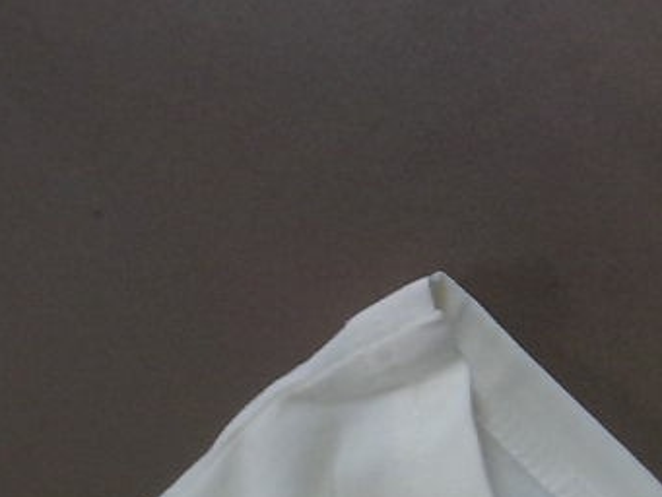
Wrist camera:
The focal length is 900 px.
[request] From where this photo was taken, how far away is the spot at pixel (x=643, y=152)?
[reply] 8.1 in
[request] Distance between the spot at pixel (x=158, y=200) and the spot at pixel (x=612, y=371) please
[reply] 4.6 in
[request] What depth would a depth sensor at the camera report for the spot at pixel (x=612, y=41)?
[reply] 8.2 in
